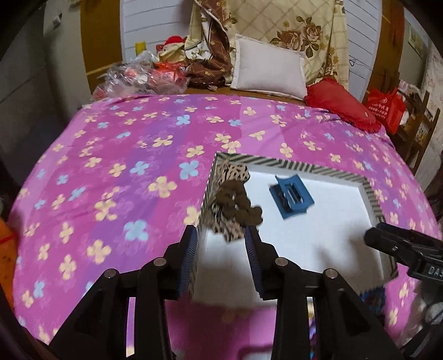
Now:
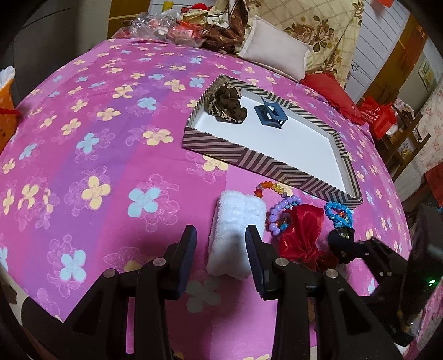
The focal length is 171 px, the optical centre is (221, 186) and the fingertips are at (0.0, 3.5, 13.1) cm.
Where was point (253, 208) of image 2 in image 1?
out of view
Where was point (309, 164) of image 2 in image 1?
[343, 249]
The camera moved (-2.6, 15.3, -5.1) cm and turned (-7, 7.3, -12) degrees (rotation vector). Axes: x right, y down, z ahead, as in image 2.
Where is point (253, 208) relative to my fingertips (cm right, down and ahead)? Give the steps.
In image 1: out of view, so can't triangulate
Depth by eye ≈ 16.0 cm
Right of the camera = (x - centre x) × depth / focal length = (253 - 221) × 16.0 / 171 = 3.0 cm
Down from the camera = (y - centre y) × depth / focal length = (208 - 186) × 16.0 / 171 = 2.1 cm
Offset = (right, down, depth) - fingertips = (3.0, 2.1, 16.0) - (0.0, 3.5, 13.1) = (3.0, -1.4, 2.9) cm
Between the fingers? no
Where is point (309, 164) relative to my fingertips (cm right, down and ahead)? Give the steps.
In image 1: (343, 249)
Lens distortion: too large to triangulate
Depth by eye ≈ 29.1 cm
Right of the camera ≈ 16.7 cm
Down from the camera ≈ -4.0 cm
Offset = (right, down, depth) - fingertips = (16.7, -4.0, 29.1) - (0.0, 3.5, 13.1) = (16.7, -7.5, 16.0) cm
Between the fingers? no
